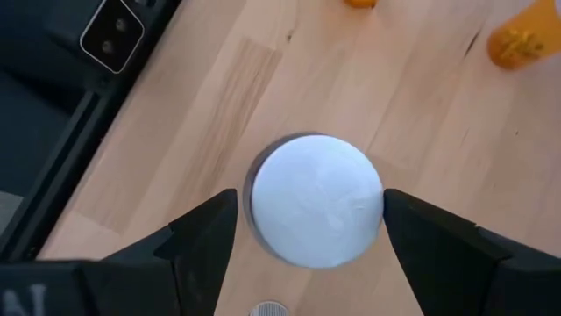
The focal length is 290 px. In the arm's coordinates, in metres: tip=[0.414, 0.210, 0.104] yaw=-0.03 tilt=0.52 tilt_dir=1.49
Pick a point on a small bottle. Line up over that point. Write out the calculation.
Small bottle: pixel (524, 40)
Spot straight below the gripper: (309, 207)
Offset right in the picture ≈ 0.171 m
Offset up in the picture ≈ 0.122 m
Picture right, in the arm's axes = (cos(yaw), sin(yaw)) = (cos(-0.03), sin(-0.03)) = (1.000, -0.030)
Picture up, in the arm's axes = (-sin(yaw), cos(yaw)) = (0.030, 1.000)
Move = offset right × picture right + offset up × picture up = 0.171 × (1.000, -0.030) + 0.122 × (0.030, 1.000) = (0.175, 0.117) m
Target = tip + move = (0.414, 0.210) + (0.175, 0.117) = (0.589, 0.327) m
Length of the move = √(0.175² + 0.117²) = 0.211 m
Already lined up (within 0.02 m)? 0.211 ≥ 0.02, so no
